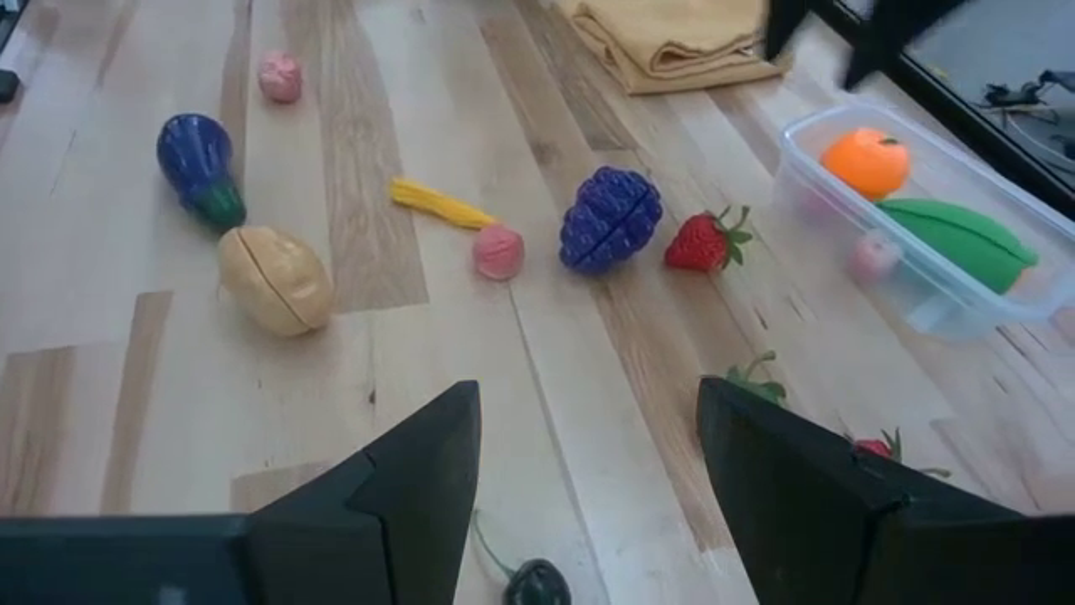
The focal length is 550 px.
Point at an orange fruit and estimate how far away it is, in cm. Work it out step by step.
Location: (865, 163)
Edges: (837, 138), (901, 184)
Span in the image = √((901 − 837)² + (184 − 138)²) = 79 px
Real span ≈ 5.1 cm
Distance = focal length × real span / span in the image = 550 × 5.1 / 79 = 35.5 cm
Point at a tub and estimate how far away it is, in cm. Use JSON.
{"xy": [941, 219], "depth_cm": 32.4}
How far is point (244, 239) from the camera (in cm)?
23.8
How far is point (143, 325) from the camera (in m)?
0.25
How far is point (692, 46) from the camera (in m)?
0.44
